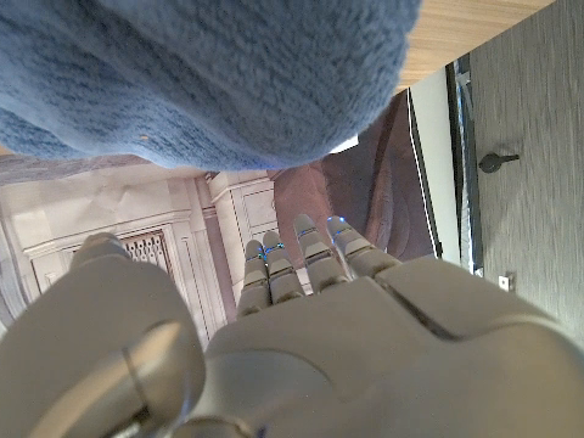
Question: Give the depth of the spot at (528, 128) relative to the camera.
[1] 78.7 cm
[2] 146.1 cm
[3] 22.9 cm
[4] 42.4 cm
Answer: 2

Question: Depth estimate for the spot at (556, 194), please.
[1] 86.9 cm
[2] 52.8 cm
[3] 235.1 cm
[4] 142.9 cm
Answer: 4

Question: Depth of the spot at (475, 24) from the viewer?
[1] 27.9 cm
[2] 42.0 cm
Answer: 1

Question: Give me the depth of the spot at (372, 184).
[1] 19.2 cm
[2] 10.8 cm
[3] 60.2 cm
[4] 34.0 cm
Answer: 3

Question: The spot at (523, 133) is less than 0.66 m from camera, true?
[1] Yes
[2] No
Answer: 2

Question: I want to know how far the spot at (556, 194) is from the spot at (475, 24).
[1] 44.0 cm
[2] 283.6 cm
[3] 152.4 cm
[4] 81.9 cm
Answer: 3

